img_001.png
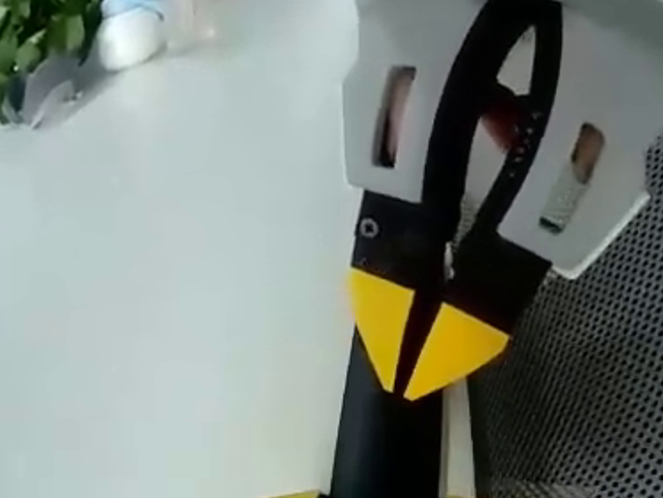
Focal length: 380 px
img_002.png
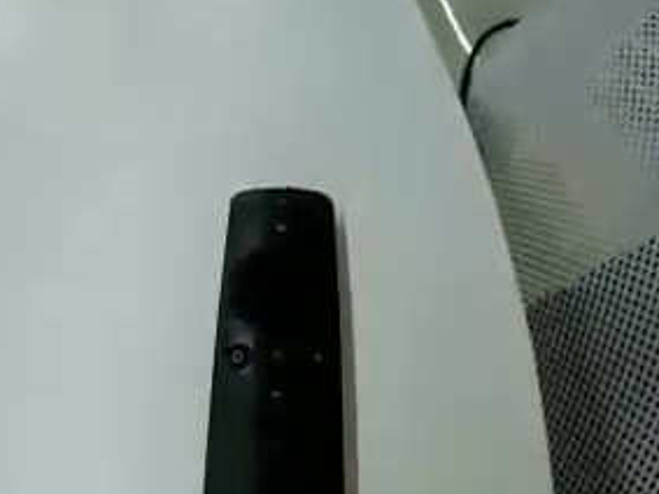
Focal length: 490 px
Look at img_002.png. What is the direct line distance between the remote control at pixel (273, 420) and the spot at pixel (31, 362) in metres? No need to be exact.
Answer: About 0.09 meters.
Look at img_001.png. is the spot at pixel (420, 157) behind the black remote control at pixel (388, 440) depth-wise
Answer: No.
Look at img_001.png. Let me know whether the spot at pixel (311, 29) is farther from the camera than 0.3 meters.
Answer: Yes.
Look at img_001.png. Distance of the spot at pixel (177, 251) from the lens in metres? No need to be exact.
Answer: About 0.20 meters.
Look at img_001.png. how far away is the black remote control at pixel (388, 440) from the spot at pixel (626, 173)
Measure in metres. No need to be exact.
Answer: About 0.11 meters.
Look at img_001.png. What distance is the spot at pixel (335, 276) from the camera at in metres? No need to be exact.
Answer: About 0.19 meters.
